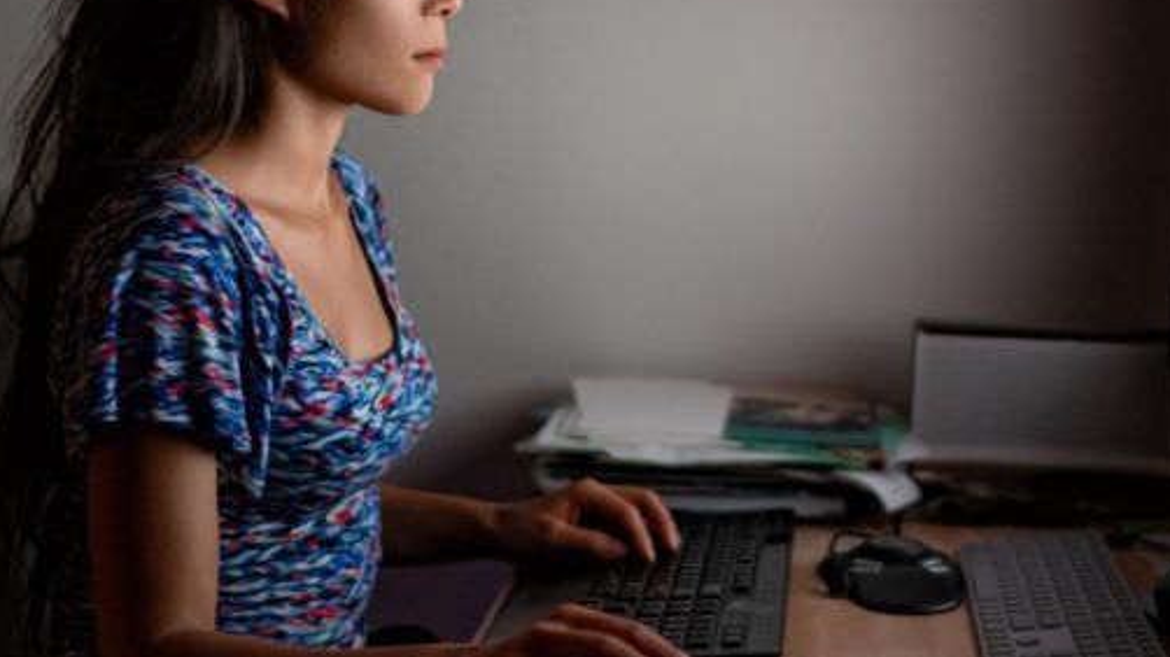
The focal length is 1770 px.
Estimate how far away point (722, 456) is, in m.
1.668
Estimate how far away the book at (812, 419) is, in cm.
176.8
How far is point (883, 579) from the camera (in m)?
1.364
